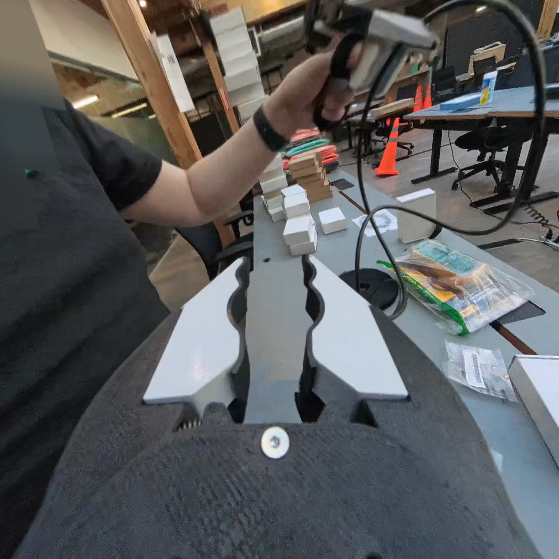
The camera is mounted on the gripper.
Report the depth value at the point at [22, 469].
18.0cm.
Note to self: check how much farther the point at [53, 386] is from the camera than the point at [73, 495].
15.4cm.
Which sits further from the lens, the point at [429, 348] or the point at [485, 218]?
The point at [485, 218].
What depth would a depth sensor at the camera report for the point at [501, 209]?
207.0cm.
